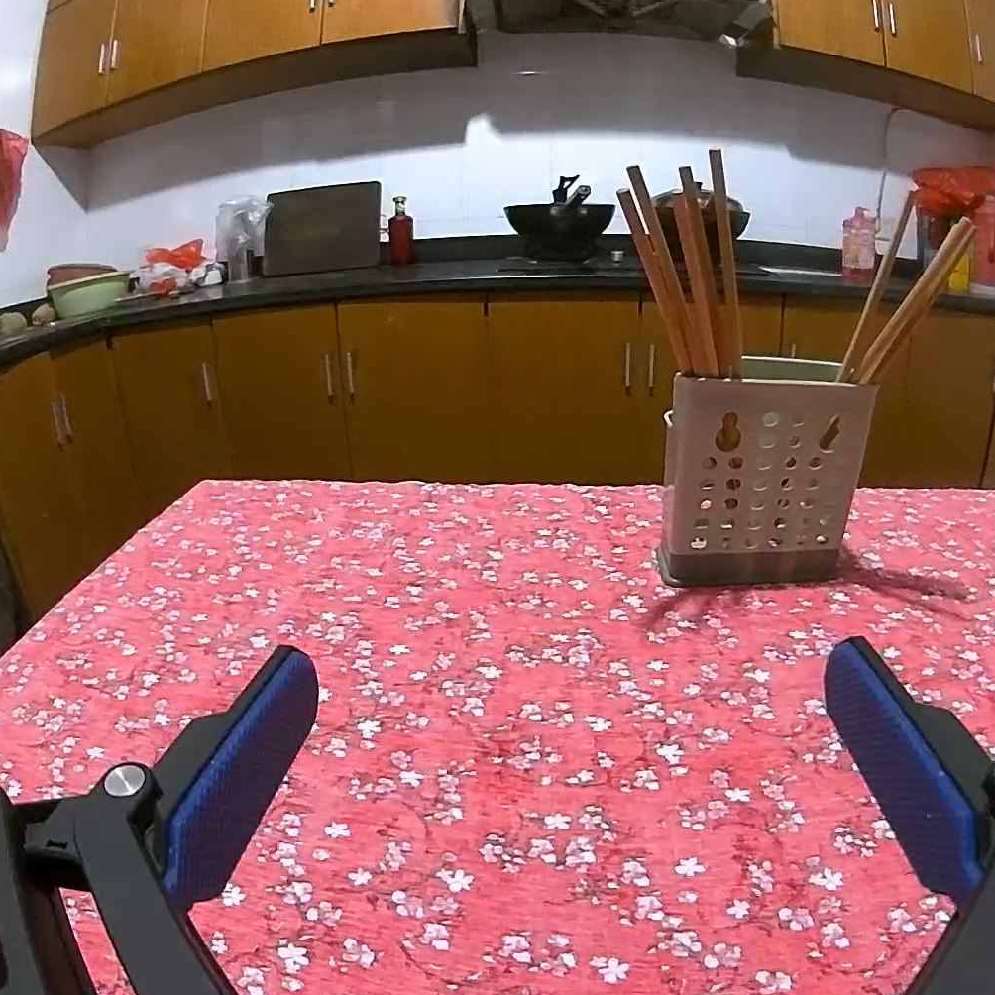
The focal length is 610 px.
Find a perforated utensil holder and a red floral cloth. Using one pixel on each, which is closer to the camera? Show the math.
Perforated utensil holder: pixel (769, 447), depth ≈ 36.9 cm
Red floral cloth: pixel (571, 818), depth ≈ 22.8 cm
Compare the depths: 22.8 < 36.9
Closer: red floral cloth
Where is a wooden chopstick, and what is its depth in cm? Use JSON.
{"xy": [851, 357], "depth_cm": 36.1}
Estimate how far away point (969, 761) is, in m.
0.07
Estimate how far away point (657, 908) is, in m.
0.18
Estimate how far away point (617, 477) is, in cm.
162.3
